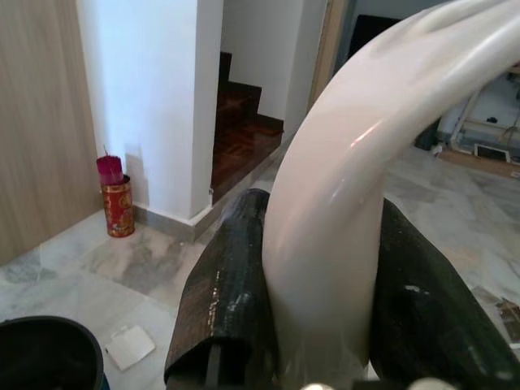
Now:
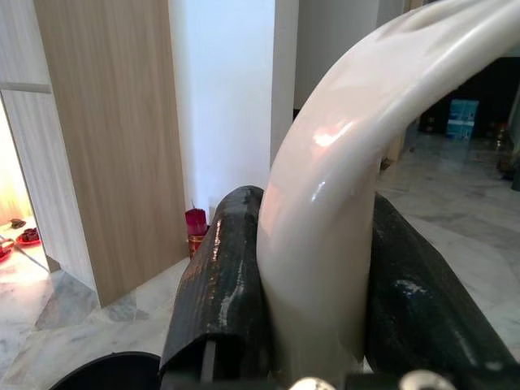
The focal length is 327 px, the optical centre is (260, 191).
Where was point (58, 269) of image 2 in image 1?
out of view
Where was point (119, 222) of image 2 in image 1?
[11, 170]
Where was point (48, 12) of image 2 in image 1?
out of view
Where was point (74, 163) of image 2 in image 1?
out of view
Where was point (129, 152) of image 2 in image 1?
[18, 84]
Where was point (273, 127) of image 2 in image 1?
[198, 67]
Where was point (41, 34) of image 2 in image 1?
out of view
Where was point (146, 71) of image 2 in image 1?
out of view
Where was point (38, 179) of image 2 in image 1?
out of view
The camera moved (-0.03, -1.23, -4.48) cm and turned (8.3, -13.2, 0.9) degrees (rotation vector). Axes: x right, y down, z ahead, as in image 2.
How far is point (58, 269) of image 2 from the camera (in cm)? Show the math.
In image 1: out of view, so can't triangulate
Depth by eye ~ 133.6 cm
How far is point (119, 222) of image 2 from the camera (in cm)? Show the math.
In image 1: (11, 170)
Lens distortion: small
With the camera's turn undone = (11, 170) rotated by (-8.3, 13.2, -0.9) degrees = (114, 220)
Shift in x = 114 - 119 = -5 px, too small to triangulate
Depth by eye ~ 114.0 cm
